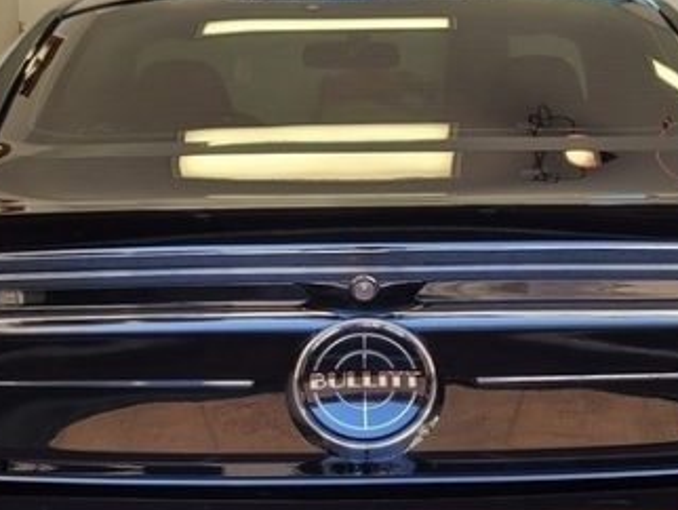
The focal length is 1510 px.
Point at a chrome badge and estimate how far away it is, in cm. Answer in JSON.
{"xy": [365, 386], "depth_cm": 172.5}
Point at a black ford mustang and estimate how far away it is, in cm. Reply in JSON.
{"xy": [365, 454], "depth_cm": 172.7}
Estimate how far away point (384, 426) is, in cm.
172.5
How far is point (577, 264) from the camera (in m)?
1.73
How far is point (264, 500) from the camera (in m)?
1.72
